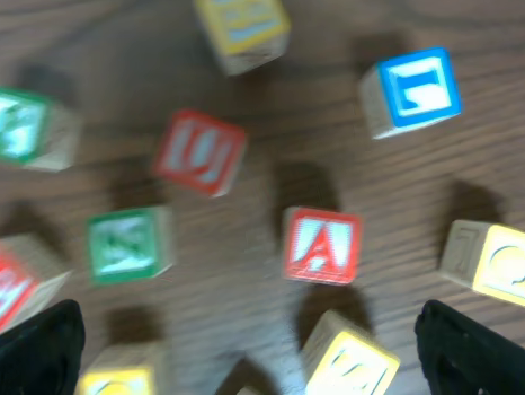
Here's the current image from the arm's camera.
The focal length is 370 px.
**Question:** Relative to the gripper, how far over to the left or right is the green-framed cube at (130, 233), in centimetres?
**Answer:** Best guess: 5.0 cm to the left.

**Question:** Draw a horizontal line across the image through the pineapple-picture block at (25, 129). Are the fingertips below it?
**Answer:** Yes.

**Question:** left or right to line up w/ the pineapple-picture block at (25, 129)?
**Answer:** For the pineapple-picture block at (25, 129), it's left.

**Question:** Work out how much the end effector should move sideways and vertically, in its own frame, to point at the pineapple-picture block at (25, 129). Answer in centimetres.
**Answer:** Move the gripper 9.6 cm to the left and 2.7 cm up.

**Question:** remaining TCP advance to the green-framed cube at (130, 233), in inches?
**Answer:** About 2.5 in, forward only.

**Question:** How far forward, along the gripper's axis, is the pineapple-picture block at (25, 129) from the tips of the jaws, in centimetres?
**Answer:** Roughly 8.3 cm.

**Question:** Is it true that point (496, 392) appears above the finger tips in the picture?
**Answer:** No.

